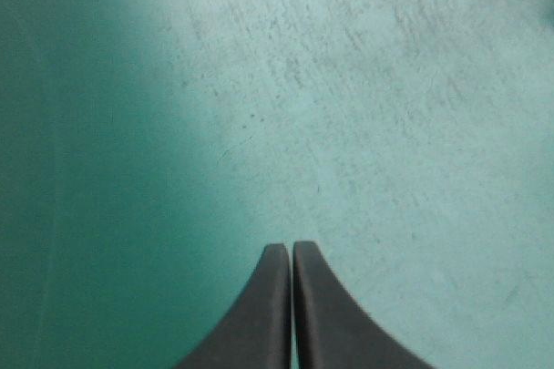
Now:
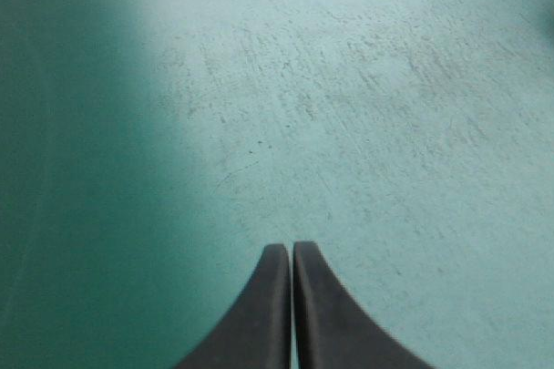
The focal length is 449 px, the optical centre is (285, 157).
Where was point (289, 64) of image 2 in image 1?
[276, 22]
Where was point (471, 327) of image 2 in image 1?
[437, 285]
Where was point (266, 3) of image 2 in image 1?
out of view
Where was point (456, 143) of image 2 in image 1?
[435, 107]
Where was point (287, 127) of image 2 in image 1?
[276, 97]
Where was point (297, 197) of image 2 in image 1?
[289, 171]
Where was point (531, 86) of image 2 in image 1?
[513, 37]
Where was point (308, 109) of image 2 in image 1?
[296, 76]
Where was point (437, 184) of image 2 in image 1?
[415, 152]
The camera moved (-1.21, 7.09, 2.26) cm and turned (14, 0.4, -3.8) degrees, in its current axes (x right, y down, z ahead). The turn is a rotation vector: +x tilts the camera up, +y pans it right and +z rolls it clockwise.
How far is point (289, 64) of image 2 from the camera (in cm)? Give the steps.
Same point in image 1: (276, 22)
Lens distortion: small
Without the rotation = (276, 22) rotated by (-14, -0.4, 3.8) degrees = (278, 135)
Disparity in y = 135 - 64 = 71 px
Pixels from centre = 135 - 157 = -22 px
Depth = (focal length · move down - pixels from centre · move ahead) / disparity = (449 · 7.09 - (-22) · 2.26) / 71 = (3183.41 - (-49.72)) / 71 = 3233.13 / 71 = 45.5 cm
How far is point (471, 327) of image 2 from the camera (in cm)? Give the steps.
Same point in image 1: (437, 285)
Lens distortion: small
Without the rotation = (437, 285) rotated by (-14, -0.4, 3.8) degrees = (437, 426)
Disparity in y = 426 - 327 = 99 px
Pixels from centre = 426 - 157 = 269 px
Depth = (focal length · move down - pixels from centre · move ahead) / disparity = (449 · 7.09 - 269 · 2.26) / 99 = (3183.41 - 607.94) / 99 = 2575.47 / 99 = 26.0 cm
